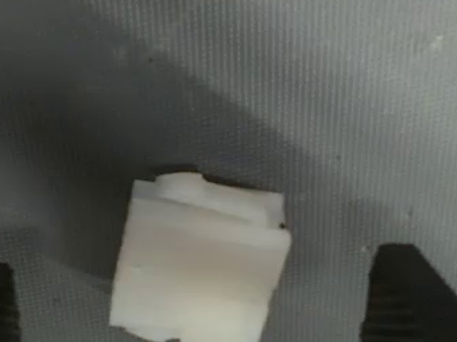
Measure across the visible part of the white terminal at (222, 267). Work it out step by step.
Actual size ≈ 2.5 cm
Opposite edges: (122, 247), (278, 278)
Apparent size = sqrt((278 - 122)^2 + (278 - 247)^2) = 159 px
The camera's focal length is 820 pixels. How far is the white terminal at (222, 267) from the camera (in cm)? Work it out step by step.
Depth = focal length * actual size / apparent size = 820 * 2.5 / 159 = 12.9 cm
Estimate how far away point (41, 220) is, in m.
0.13
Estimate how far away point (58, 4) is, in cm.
11.6
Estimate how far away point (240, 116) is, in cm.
12.5
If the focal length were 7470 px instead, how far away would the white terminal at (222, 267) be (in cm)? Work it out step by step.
Depth = focal length * actual size / apparent size = 7470 * 2.5 / 159 = 117.5 cm
